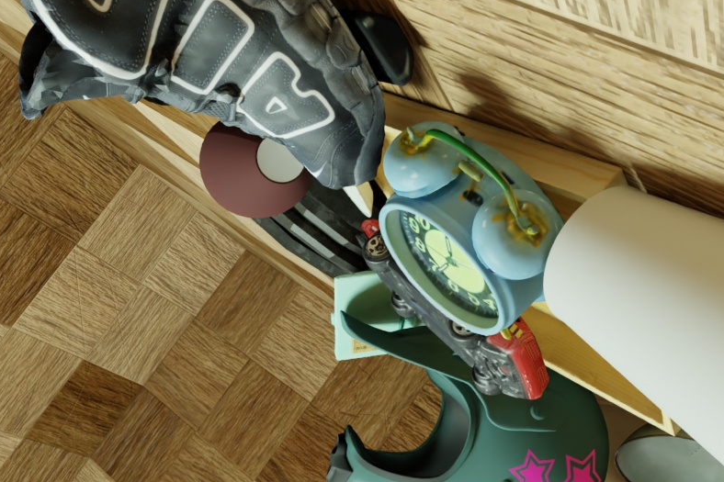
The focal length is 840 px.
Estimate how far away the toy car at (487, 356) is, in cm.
64.1
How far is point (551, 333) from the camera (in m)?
0.570
